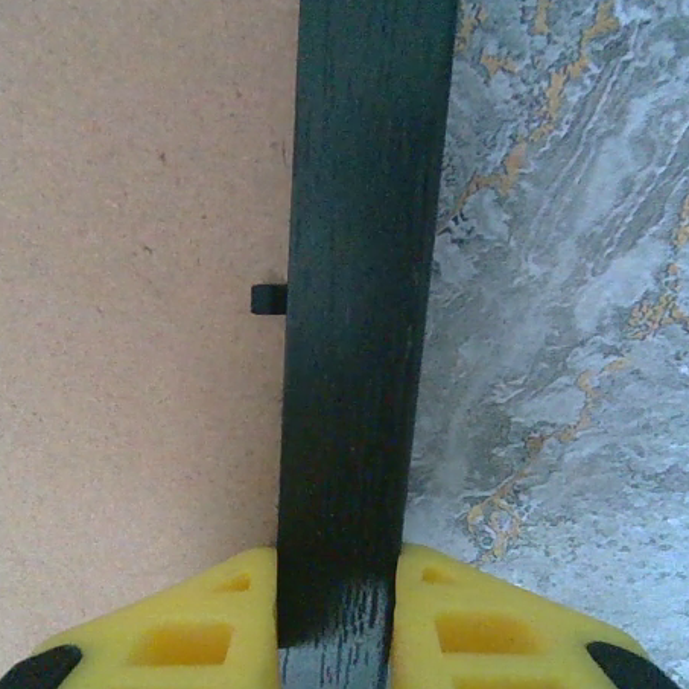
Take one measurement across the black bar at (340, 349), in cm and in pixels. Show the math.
Real size ≈ 1.8 cm
Edge pixels: (287, 347), (420, 354)
Apparent size = √((420 − 287)² + (354 − 347)²) = 133 px
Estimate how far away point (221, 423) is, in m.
0.112
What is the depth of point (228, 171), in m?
0.099
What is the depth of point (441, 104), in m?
0.073
